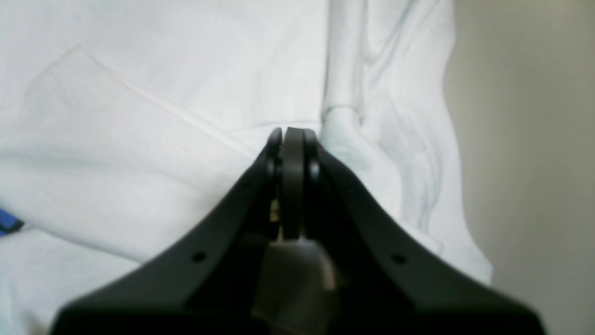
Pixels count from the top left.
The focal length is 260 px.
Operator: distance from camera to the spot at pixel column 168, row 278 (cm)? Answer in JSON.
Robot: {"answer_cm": 5}
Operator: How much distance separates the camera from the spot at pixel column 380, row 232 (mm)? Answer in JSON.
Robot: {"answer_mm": 65}
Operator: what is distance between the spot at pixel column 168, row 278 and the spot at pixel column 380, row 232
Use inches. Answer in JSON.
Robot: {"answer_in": 2}
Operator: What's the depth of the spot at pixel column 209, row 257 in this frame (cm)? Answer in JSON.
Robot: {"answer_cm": 6}
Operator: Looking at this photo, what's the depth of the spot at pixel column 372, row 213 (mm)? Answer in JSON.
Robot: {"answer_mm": 72}
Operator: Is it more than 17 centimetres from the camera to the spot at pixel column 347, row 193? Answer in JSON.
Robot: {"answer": false}
